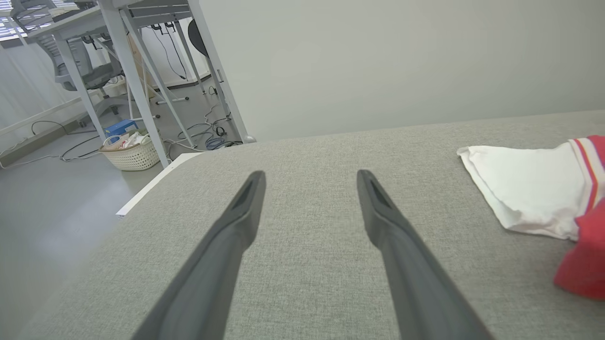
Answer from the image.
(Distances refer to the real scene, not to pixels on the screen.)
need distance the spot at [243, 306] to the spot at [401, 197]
Approximately 18 centimetres.
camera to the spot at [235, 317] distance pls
Approximately 18 centimetres.
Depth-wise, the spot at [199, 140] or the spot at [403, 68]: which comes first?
The spot at [403, 68].
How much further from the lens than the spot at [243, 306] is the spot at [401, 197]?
Approximately 5 centimetres.
